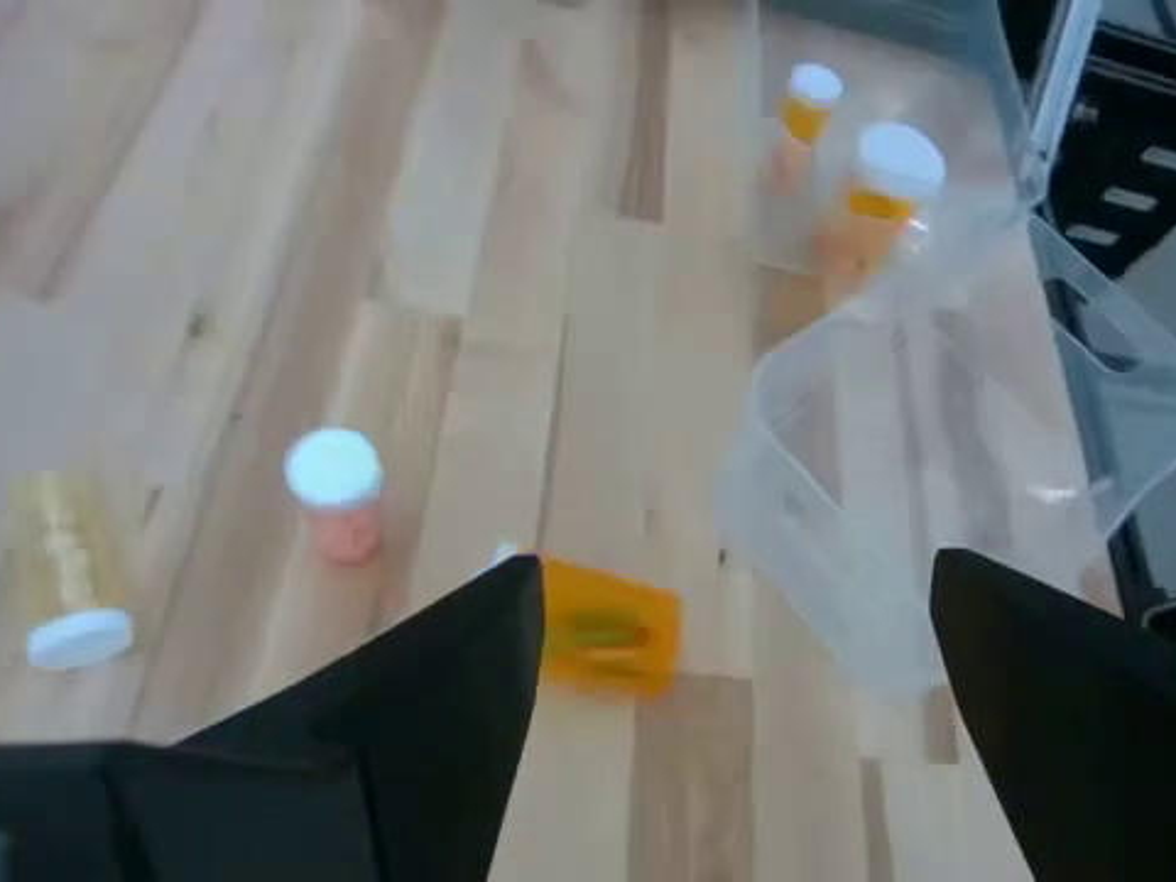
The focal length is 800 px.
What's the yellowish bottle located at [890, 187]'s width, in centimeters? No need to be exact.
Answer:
4 centimeters.
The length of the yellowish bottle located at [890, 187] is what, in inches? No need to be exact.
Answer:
3 inches.
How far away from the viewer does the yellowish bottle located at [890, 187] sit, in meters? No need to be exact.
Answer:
0.37 meters.
